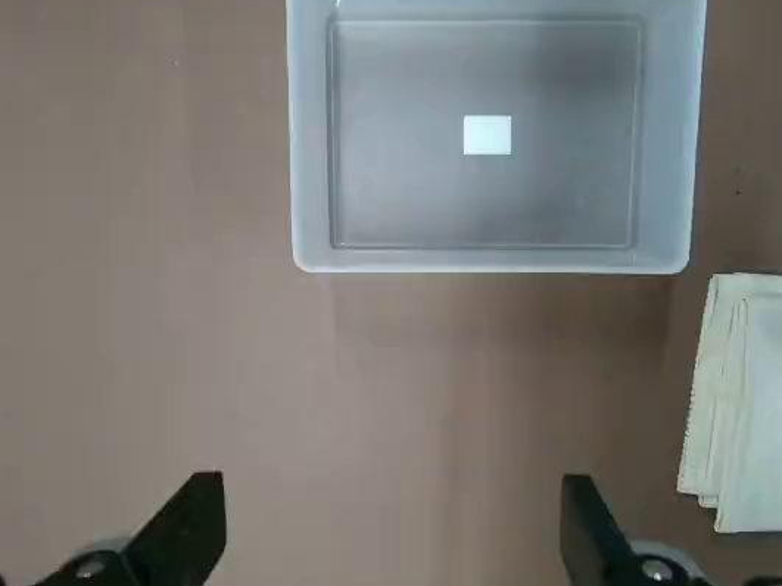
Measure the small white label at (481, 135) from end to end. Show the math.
Actual size ≈ 4.5 cm
Endpoints: (463, 135), (510, 135)
Apparent size = 510 − 463 = 47 px
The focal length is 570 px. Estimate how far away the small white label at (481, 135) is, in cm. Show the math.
Depth = focal length × actual size ÷ apparent size = 570 × 4.5 ÷ 47 = 54.6 cm
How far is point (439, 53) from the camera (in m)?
0.540
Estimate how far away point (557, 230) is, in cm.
56.3
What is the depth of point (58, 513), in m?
0.610
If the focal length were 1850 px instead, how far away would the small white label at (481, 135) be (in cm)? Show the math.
Depth = focal length × actual size ÷ apparent size = 1850 × 4.5 ÷ 47 = 177.1 cm
